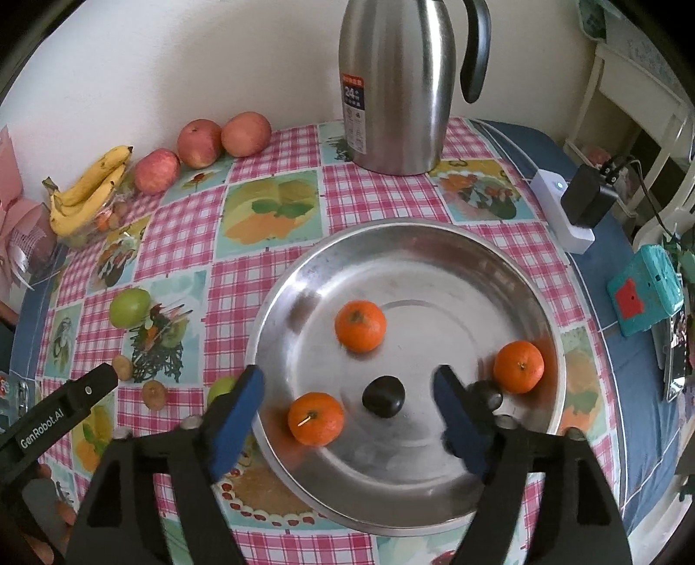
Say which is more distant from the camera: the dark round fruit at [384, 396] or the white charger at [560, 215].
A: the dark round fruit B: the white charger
B
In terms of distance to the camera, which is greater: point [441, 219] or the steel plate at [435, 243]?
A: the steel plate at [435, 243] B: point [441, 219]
B
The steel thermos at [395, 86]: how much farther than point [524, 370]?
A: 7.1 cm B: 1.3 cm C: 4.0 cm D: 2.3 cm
C
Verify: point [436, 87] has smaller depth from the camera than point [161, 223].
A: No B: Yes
B
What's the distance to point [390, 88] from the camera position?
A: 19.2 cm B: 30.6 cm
A
